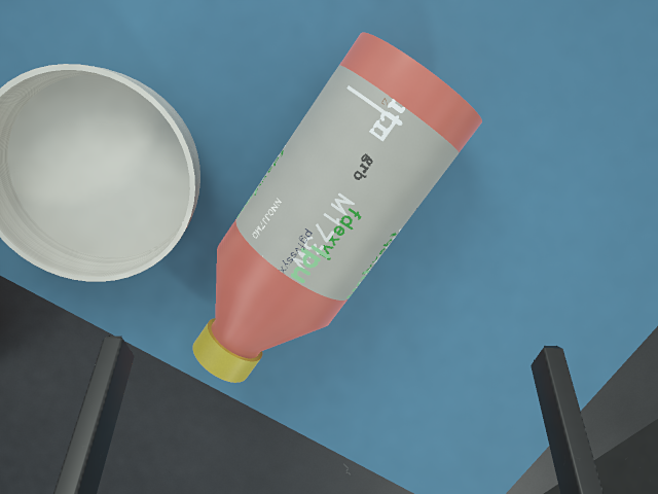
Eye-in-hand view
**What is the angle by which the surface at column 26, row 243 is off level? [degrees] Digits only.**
88

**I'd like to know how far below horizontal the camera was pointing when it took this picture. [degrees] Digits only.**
72

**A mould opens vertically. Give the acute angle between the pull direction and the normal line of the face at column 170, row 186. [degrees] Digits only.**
0

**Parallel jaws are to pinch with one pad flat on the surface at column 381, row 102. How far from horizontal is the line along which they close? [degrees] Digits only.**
67

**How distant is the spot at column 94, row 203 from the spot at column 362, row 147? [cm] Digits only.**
14

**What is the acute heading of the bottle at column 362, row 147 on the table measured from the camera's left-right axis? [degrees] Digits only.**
55

